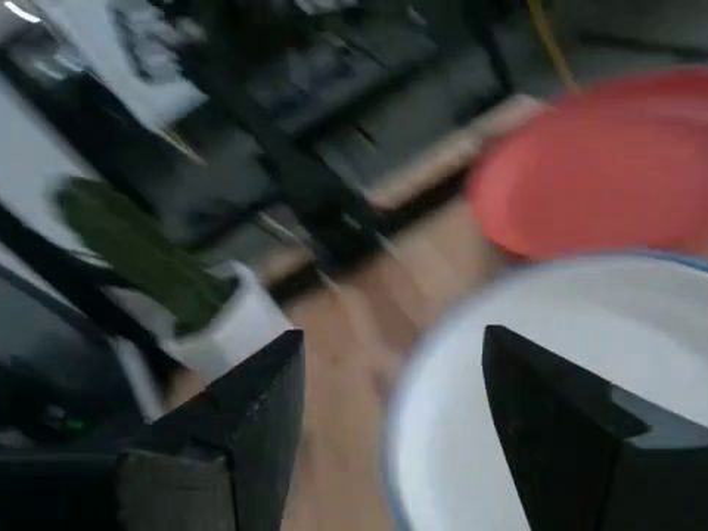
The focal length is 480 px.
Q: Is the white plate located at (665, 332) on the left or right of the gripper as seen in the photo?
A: right
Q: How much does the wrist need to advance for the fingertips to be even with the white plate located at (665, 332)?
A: 11.9 centimeters
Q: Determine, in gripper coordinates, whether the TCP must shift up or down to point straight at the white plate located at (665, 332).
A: down
